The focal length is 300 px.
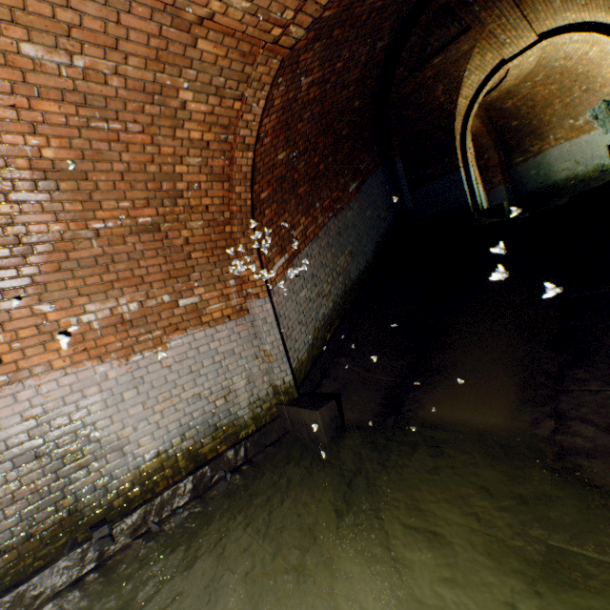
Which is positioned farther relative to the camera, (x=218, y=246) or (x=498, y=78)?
(x=498, y=78)

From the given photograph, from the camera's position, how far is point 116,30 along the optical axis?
2357 mm

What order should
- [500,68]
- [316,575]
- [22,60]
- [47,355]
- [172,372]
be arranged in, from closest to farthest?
1. [22,60]
2. [316,575]
3. [47,355]
4. [172,372]
5. [500,68]

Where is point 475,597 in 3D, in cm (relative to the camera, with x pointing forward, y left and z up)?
(216, -120, -207)

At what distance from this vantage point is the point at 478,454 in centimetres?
311

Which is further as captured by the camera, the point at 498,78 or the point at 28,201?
the point at 498,78

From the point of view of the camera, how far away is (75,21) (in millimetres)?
2203

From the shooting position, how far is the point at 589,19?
7777 millimetres

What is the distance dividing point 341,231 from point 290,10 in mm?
3728

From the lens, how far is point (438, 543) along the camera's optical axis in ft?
8.61

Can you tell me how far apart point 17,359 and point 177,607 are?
259 cm

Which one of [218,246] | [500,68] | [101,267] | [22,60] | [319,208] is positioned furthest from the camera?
[500,68]

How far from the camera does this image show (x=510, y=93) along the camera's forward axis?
462 inches

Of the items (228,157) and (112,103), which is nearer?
(112,103)

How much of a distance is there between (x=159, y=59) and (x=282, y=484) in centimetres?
452

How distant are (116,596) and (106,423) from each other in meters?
1.48

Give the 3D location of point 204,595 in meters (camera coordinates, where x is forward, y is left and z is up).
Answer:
(2.63, 0.87, -2.50)

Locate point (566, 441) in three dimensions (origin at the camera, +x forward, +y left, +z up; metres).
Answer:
(2.66, -2.28, -1.19)

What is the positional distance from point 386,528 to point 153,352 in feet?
10.1

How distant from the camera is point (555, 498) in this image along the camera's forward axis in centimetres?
242

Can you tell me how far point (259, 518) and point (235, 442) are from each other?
101 centimetres

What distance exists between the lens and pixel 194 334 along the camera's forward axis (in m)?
3.91

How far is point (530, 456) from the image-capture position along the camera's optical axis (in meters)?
2.84
